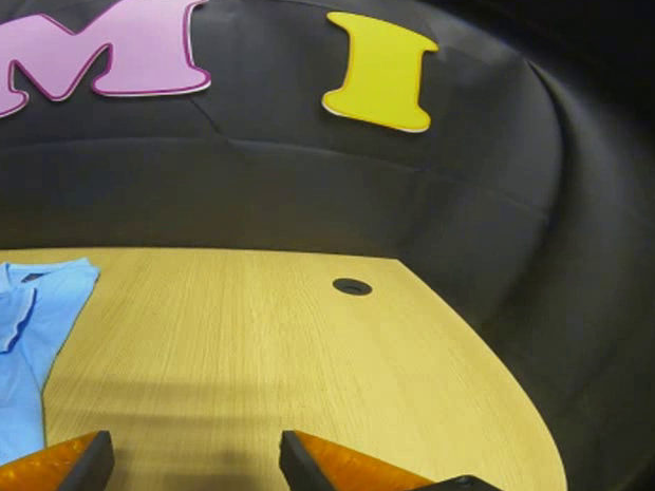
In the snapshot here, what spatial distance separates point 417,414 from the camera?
0.246 metres

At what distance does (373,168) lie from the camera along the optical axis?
51.5 cm

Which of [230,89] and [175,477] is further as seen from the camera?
[230,89]

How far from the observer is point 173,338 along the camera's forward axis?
0.270 metres

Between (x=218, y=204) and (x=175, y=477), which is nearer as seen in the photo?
(x=175, y=477)

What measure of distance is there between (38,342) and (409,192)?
600 mm

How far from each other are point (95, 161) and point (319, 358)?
1.450ft

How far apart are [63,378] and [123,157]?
37.0cm

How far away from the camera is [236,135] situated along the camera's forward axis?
43.0 cm

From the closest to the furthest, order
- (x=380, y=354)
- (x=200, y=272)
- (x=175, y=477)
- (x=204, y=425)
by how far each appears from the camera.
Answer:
(x=175, y=477) → (x=204, y=425) → (x=380, y=354) → (x=200, y=272)

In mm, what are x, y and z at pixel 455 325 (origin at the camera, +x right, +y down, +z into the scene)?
(212, 116, 448)

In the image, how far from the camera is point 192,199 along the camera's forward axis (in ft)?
1.555

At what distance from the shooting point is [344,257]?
0.613 metres

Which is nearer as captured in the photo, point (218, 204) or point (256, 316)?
point (256, 316)

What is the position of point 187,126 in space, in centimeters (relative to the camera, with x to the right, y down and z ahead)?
(-17.2, -20.6, 39.8)

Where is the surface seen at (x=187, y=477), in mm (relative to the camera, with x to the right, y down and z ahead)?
(-73, 161, 132)

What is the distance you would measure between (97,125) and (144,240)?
0.256m

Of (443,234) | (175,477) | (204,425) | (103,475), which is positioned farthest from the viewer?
(443,234)

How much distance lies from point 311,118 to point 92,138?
0.321 m

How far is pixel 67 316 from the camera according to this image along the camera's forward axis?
0.252 metres

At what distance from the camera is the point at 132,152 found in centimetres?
39.4

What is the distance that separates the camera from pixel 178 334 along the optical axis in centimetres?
27.7

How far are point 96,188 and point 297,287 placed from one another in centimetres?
36.0
